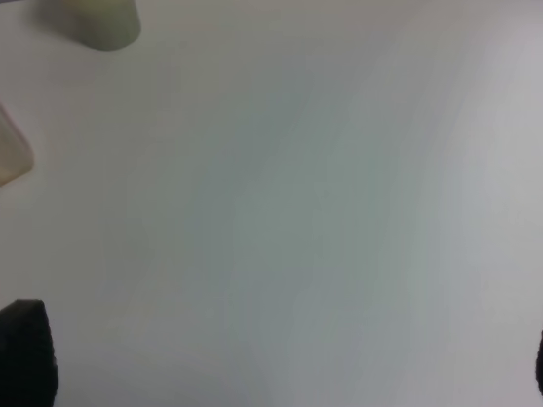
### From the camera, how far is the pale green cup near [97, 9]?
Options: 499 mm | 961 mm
499 mm

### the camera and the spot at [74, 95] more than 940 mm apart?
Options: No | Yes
No

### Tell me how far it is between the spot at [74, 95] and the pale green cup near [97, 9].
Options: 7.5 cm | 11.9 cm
7.5 cm

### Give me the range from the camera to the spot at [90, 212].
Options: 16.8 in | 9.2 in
16.8 in

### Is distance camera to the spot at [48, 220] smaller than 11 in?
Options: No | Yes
No

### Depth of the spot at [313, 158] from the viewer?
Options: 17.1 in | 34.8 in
17.1 in

